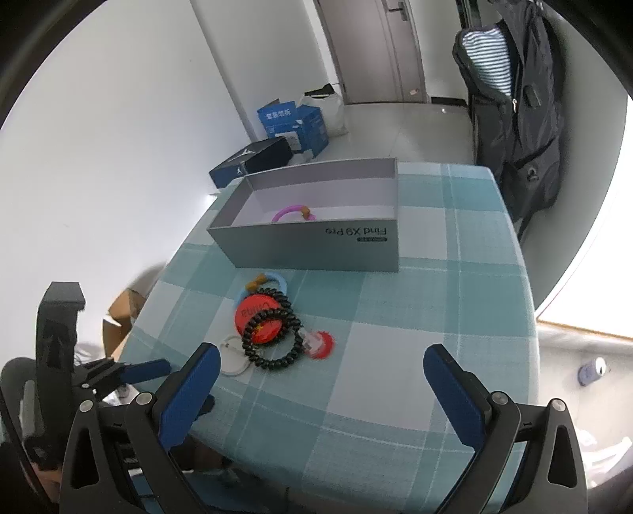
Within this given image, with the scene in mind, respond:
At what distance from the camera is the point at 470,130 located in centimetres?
121.6

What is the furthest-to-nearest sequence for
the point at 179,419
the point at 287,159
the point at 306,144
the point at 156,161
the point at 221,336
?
the point at 306,144, the point at 287,159, the point at 156,161, the point at 221,336, the point at 179,419

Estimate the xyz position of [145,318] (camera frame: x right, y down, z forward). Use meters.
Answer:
(-0.240, 0.059, 0.261)

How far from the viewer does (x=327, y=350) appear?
0.602ft

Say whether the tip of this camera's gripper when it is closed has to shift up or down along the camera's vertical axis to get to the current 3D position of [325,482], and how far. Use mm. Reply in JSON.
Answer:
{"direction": "down", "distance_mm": 106}

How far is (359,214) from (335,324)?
5.20 inches

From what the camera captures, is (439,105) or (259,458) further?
(439,105)

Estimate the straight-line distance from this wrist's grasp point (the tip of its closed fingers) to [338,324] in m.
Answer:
0.070

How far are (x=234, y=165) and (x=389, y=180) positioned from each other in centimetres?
91.4

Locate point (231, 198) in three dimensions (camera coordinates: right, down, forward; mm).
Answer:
(-105, -86, 255)

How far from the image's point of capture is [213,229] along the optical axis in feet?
0.726

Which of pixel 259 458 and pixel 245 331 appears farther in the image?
pixel 245 331

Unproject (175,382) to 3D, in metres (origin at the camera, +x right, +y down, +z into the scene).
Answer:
(-0.054, 0.039, 0.071)

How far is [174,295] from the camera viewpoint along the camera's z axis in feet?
0.894

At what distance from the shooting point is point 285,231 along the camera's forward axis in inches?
7.92

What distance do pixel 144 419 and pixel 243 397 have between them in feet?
0.458

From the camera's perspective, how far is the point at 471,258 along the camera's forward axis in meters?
0.197

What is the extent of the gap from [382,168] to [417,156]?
1117 mm

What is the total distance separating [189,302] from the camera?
0.845 ft

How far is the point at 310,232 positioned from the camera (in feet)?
0.640

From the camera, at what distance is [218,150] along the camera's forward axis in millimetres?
1041

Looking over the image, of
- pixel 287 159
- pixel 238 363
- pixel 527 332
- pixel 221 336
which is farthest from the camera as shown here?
pixel 287 159

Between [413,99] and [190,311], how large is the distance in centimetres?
247.0

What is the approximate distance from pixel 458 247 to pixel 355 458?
0.201 m

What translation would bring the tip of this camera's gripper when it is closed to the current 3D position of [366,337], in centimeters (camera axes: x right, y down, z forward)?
(3.2, 1.3, 5.5)

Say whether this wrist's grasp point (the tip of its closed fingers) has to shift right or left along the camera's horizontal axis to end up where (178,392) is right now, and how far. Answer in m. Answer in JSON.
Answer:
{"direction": "left", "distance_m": 0.051}
